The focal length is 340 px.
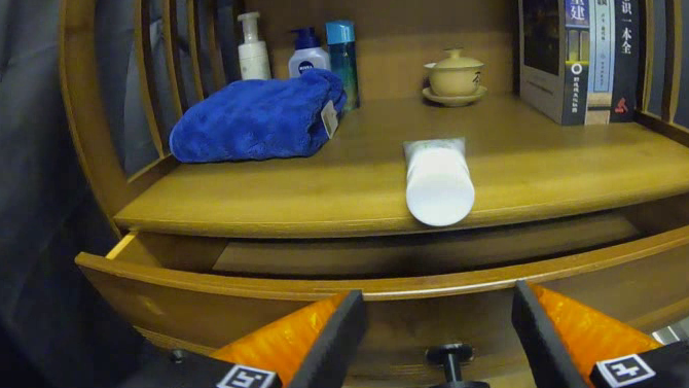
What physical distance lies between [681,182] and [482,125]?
22.7 centimetres

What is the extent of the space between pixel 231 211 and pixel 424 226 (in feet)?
0.484

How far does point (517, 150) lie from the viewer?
26.9 centimetres

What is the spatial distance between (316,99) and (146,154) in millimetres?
227

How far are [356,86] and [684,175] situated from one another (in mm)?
453

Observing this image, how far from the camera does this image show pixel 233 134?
33.8 centimetres

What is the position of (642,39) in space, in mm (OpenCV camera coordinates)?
(325, -199, 229)

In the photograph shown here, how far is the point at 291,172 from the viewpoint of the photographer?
1.005ft

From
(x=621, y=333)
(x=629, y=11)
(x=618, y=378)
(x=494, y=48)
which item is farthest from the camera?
(x=494, y=48)

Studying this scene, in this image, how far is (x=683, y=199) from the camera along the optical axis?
0.632ft

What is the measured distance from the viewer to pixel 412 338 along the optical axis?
17.0cm

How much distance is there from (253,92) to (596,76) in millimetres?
412

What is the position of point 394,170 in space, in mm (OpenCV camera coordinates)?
(41, -22, 276)

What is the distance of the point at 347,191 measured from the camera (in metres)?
0.254

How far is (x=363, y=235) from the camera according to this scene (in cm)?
22.0

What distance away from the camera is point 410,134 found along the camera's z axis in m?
0.354

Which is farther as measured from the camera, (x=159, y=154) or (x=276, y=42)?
(x=276, y=42)

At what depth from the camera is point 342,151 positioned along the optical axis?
335mm

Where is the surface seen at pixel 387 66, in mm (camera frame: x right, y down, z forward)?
(62, -239, 515)

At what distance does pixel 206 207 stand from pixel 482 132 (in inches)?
11.17

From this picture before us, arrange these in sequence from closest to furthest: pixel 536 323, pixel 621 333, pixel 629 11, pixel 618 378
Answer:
pixel 618 378
pixel 621 333
pixel 536 323
pixel 629 11

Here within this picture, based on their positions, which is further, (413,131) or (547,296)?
(413,131)

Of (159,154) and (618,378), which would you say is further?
(159,154)
